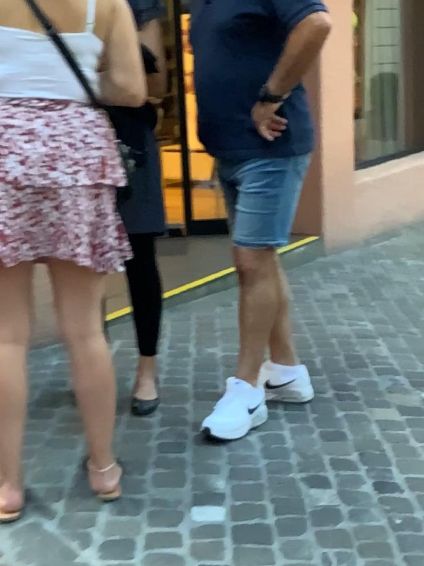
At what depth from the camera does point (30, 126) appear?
2.19 meters

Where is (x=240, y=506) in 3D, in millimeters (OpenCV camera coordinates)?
(75, 583, 2441)

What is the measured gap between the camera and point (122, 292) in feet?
10.1

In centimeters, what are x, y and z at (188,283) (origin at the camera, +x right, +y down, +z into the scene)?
(-12, 0, 485)

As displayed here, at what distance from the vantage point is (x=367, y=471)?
2.67m

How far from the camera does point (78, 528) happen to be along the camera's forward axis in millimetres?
2311

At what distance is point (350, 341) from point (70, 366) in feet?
6.21

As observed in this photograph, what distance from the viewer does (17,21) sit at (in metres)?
2.16

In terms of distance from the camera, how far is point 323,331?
4.09 metres

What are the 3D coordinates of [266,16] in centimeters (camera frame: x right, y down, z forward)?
(16, -79, 278)

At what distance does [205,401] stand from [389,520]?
3.24ft

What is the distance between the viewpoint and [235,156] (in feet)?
9.37

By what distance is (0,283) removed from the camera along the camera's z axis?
7.45ft

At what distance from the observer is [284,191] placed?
2907mm
